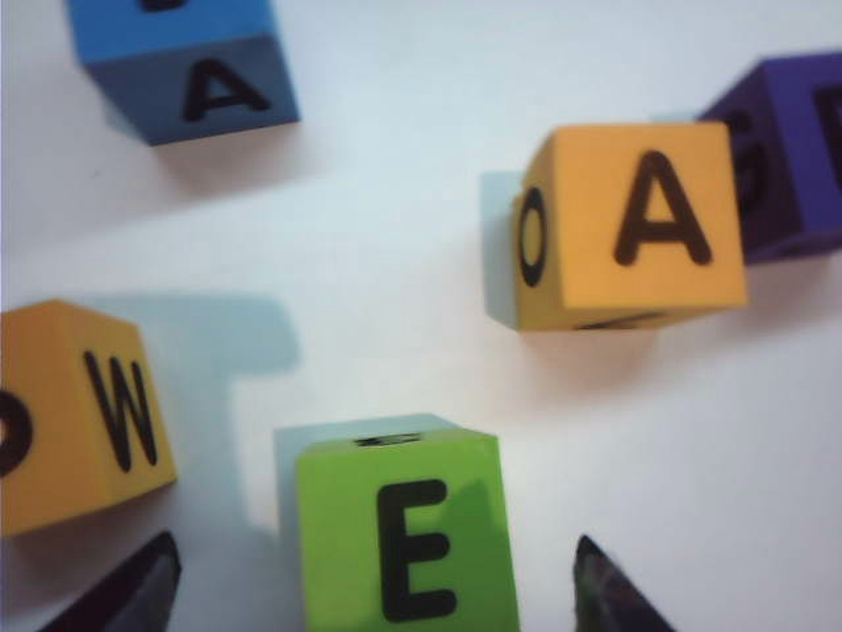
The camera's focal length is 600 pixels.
In a horizontally flipped copy of this image, which side of the green block at pixel 401,512 would the yellow-orange cube at pixel 86,447 be on, right or left?
right
In the horizontal range covered by the yellow-orange cube at pixel 86,447 and the purple cube at pixel 782,112, is the purple cube at pixel 782,112 at the left or right end?
right
Relative to the purple cube at pixel 782,112, is the camera's pointing error a rightward one?
no
Putting the blue block at pixel 191,69 and the green block at pixel 401,512 in a lunchbox without changing their sideways order in the image, on which side does the blue block at pixel 191,69 end up: left or right?
left
Suppose a haze effect is added that grows stronger toward the top of the picture; which of the green block at pixel 401,512 or the blue block at pixel 191,69 looks hazier?
the blue block
Sorting detections by x ascending, would the blue block at pixel 191,69 come after or before an object sitting exactly at the image centre?
before
